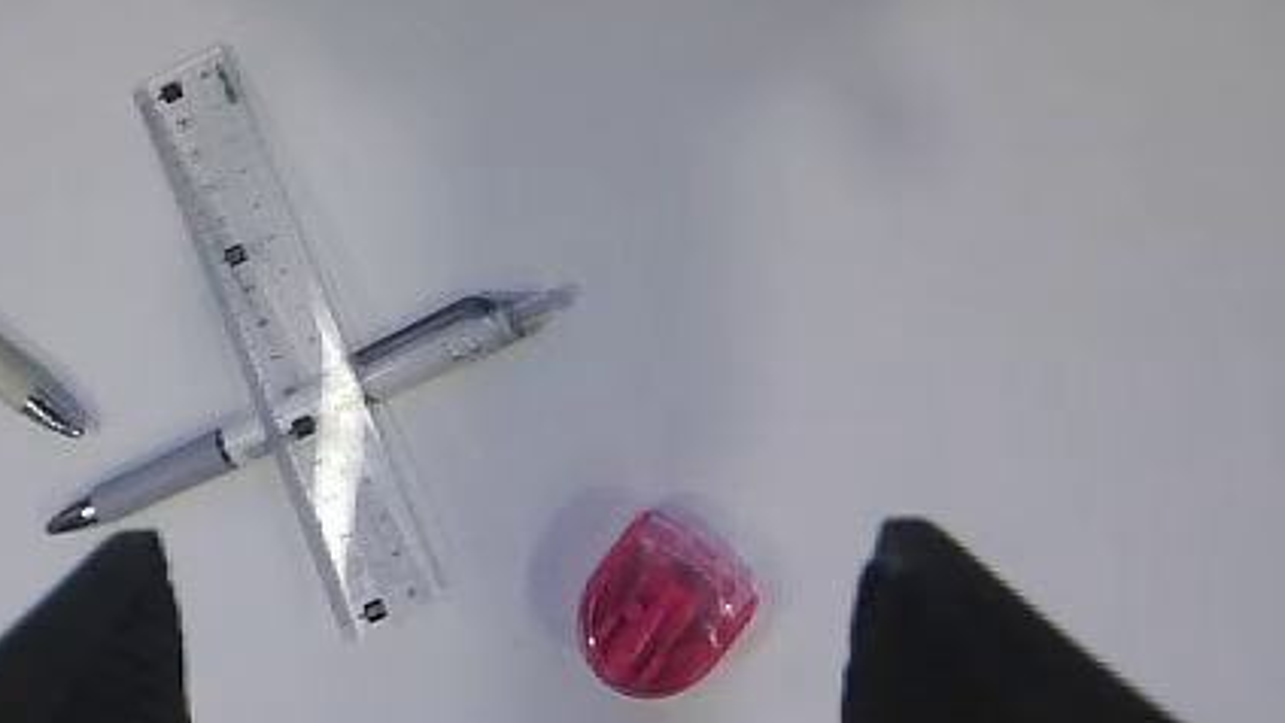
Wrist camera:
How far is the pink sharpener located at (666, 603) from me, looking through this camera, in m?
0.364 m

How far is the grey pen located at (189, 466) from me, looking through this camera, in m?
0.391 m

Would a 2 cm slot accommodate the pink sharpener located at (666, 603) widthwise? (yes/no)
No

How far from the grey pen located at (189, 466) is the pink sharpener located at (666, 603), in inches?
5.1 in

